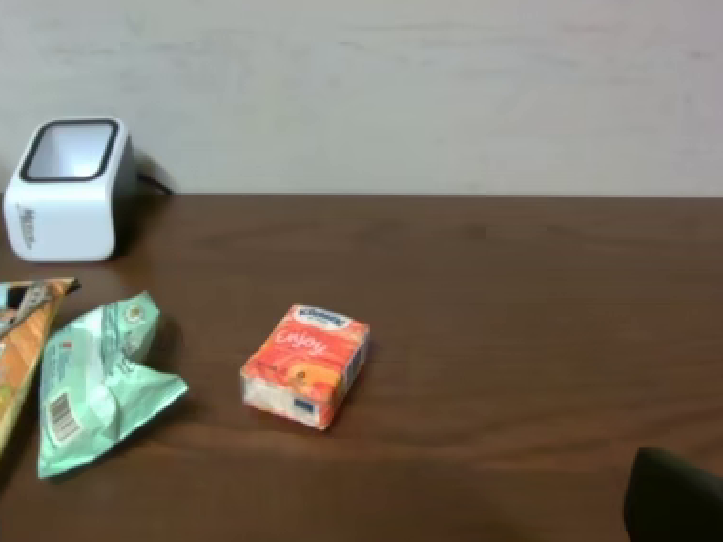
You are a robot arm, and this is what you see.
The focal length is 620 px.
> Without any mirroring error, which side of the gripper does the barcode show up on in the camera image, right or left?
left
> If you had to point to where the barcode is, would you point right or left of centre?
left
> Is the statement 'the green packet at (x=105, y=392) is to the right of the gripper, as the camera sees it' false or true?
false
